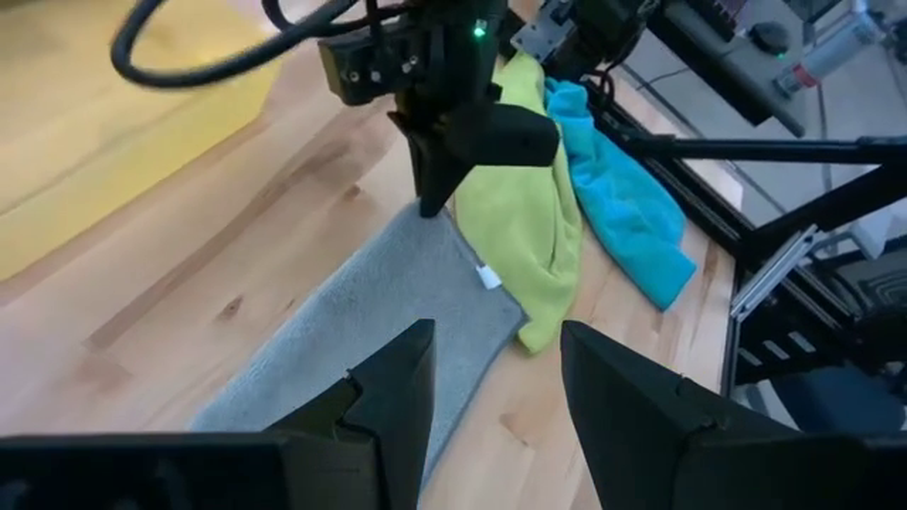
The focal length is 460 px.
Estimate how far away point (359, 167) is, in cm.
42.4
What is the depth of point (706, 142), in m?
0.583
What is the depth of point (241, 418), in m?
0.293
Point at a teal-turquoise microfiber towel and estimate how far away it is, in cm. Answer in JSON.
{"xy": [634, 214], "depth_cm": 54.9}
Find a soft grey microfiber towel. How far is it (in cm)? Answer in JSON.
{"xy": [407, 281], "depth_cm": 38.4}
